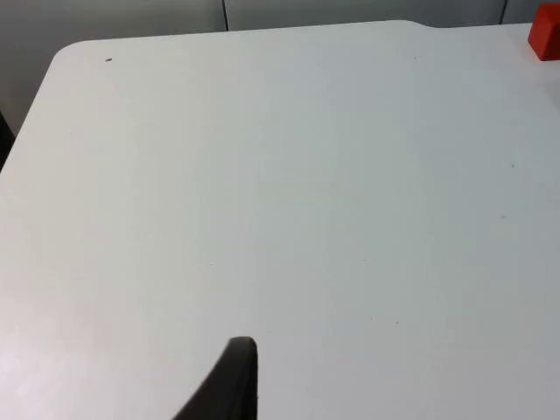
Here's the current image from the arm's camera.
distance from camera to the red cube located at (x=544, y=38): 66.5 cm
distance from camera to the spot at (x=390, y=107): 63.8 cm
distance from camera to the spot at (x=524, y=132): 59.4 cm
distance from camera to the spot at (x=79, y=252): 52.0 cm
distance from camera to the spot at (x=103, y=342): 45.4 cm
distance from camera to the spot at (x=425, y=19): 80.9 cm
